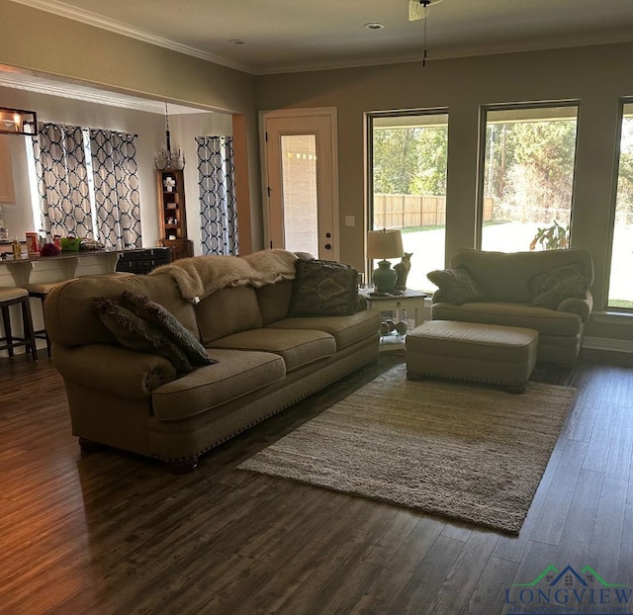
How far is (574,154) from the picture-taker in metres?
5.79

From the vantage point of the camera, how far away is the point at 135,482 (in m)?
3.08

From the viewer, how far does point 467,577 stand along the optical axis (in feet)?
7.32

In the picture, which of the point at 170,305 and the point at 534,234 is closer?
the point at 170,305

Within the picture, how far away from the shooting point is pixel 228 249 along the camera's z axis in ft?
30.6

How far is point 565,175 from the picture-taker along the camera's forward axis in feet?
19.2

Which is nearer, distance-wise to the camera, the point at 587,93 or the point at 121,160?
the point at 587,93

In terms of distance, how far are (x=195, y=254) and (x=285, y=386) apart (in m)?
6.02

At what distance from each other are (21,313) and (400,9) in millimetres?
4439

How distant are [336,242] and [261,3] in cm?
291

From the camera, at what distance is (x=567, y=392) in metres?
4.36

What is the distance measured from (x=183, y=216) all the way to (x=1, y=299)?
4383 millimetres

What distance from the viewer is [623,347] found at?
5.64 m

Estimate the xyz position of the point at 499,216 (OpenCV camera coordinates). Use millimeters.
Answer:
(1927, -961, 6203)

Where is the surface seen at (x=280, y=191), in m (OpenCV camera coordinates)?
(-0.42, -1.36, 6.93)

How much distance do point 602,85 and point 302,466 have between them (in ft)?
15.0

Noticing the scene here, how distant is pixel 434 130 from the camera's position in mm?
6312

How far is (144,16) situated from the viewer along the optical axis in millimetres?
4629

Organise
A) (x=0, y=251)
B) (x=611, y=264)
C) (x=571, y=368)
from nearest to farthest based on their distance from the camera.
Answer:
(x=571, y=368) → (x=611, y=264) → (x=0, y=251)

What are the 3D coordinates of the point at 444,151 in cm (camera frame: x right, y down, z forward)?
(136, -166, 629)

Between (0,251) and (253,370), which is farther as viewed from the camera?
(0,251)

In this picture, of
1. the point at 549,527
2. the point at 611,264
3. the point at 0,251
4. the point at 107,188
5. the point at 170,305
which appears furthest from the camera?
the point at 107,188

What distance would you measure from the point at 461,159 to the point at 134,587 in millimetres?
5139
